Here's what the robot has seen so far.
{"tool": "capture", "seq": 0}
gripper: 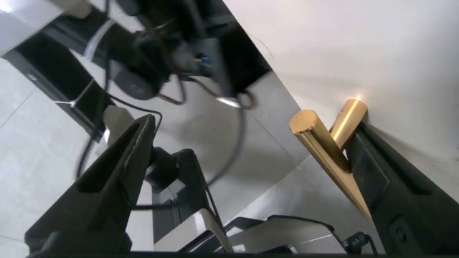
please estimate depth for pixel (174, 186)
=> 75.4 cm
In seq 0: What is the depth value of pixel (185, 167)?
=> 79.4 cm
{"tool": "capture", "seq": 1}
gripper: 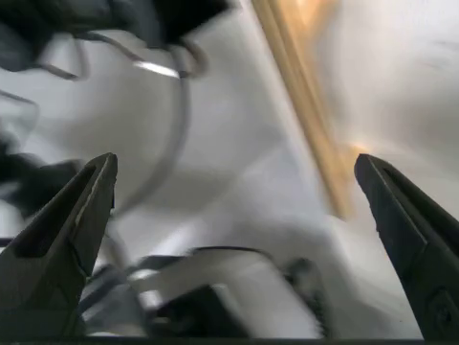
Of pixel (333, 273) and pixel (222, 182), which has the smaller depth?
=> Pixel (333, 273)
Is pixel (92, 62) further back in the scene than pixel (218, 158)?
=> No
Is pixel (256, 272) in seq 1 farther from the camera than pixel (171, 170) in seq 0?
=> No
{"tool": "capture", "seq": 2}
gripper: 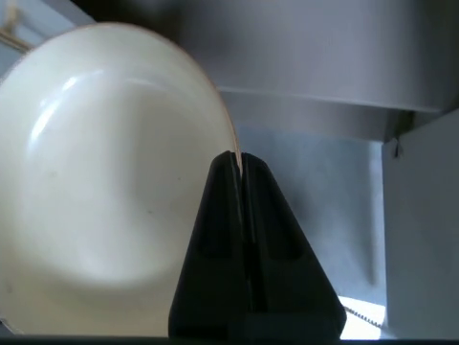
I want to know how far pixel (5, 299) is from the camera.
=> 14.7 cm
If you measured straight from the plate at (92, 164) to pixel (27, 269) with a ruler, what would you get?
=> 6.4 cm
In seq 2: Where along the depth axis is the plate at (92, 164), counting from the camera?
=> 17.6 cm
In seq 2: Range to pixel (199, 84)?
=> 15.1 cm
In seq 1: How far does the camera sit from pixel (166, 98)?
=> 68.2 cm
